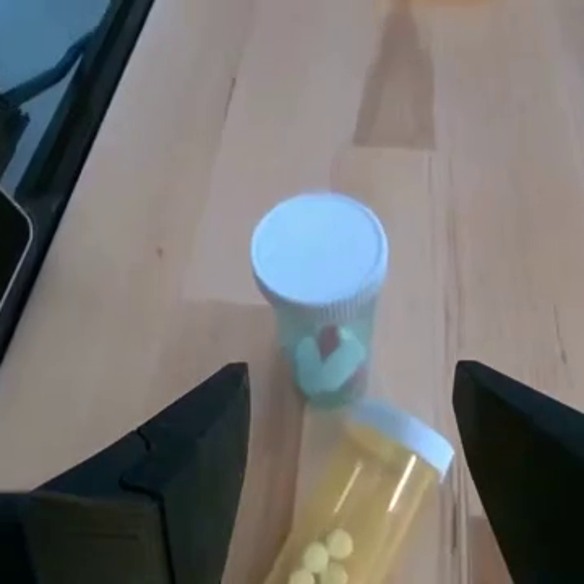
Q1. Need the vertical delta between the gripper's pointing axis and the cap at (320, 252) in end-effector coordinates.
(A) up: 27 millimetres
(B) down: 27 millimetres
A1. A

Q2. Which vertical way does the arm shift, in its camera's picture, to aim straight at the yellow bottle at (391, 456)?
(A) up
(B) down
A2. B

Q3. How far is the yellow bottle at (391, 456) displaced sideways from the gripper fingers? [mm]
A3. Right: 8 millimetres

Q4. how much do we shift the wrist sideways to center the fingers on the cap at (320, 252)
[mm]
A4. Left: 9 millimetres

